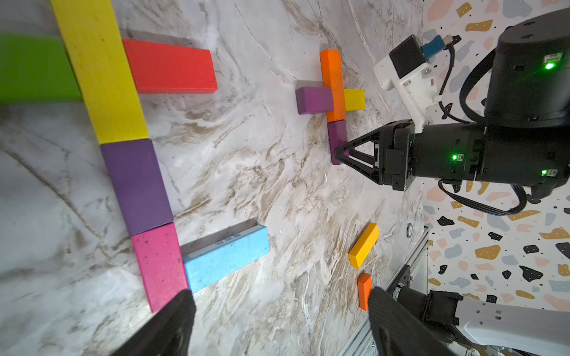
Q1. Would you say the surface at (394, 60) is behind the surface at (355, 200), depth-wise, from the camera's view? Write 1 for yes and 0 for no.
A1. 0

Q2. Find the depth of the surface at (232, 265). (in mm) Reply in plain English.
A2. I'd say 193 mm.

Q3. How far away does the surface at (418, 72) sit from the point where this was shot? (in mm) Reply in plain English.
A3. Roughly 208 mm from the viewpoint.

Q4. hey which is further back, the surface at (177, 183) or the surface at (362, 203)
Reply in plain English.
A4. Probably the surface at (362, 203).

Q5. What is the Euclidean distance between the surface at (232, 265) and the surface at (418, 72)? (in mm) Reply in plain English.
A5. My estimate is 263 mm.

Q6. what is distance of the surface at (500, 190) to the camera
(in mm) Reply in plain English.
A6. Somewhere near 552 mm.

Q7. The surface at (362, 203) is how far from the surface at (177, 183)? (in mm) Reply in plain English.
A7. 325 mm or so.

